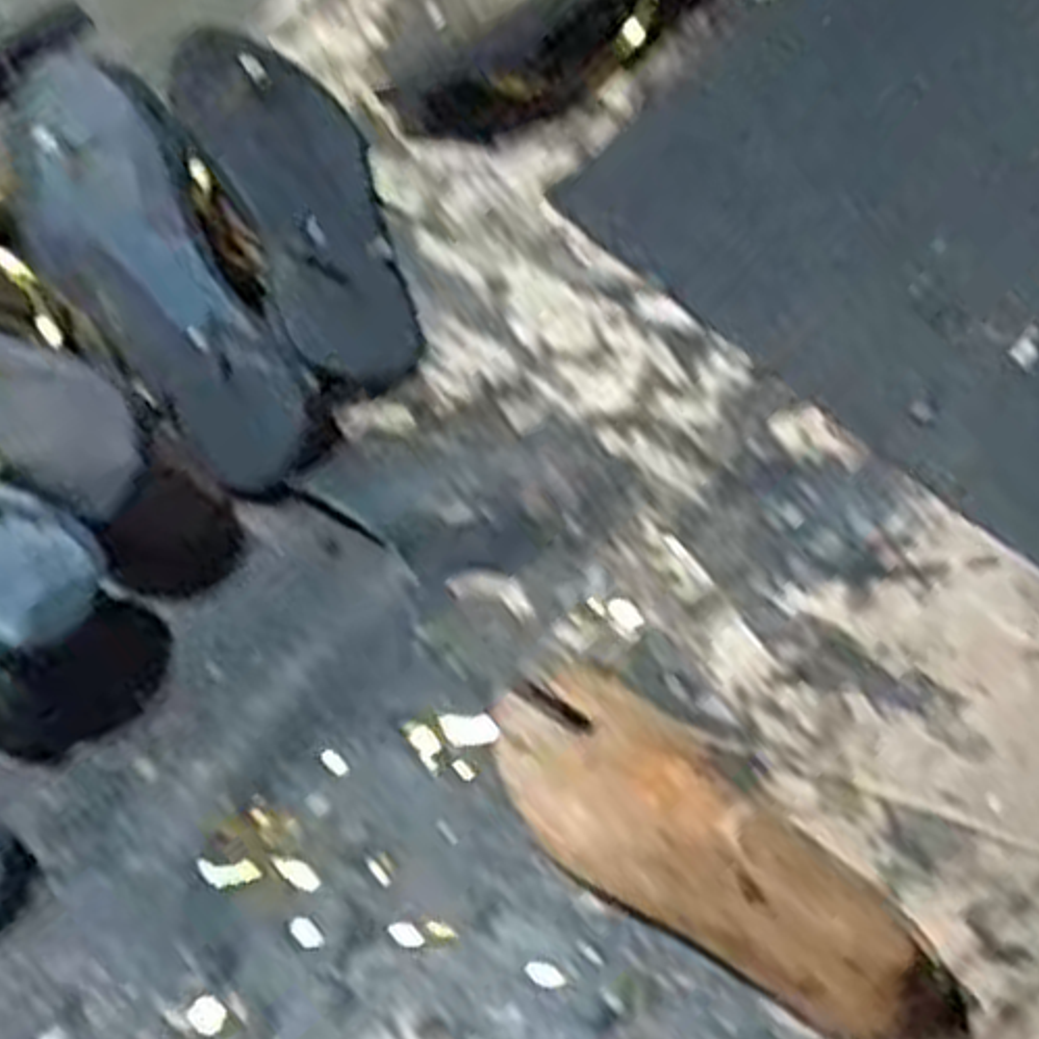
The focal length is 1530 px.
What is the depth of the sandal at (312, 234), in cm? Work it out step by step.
Edge pixels: (220, 27), (397, 385)
Actual span ≈ 21.3 cm
Span in the image = sqrt((397 - 220)^2 + (385 - 27)^2) = 399 px
Distance = focal length * actual span / span in the image = 1530 * 21.3 / 399 = 81.7 cm
